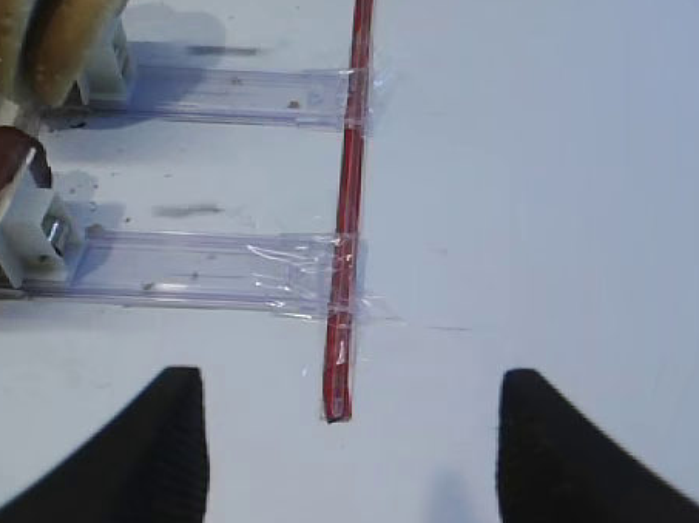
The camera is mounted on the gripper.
For this image, is the surface at 553,468 less than 4.3 centimeters away from the camera?

No.

Which one is deeper in the image, the surface at 642,155 or the surface at 321,344? Answer in a sentence.

Looking at the surface at 321,344 and the surface at 642,155, the one further back is the surface at 642,155.

What distance is the surface at 559,327 from the camera at? In cm, please. Answer in a sentence.

From where the picture was taken, the surface at 559,327 is about 32.2 centimeters away.

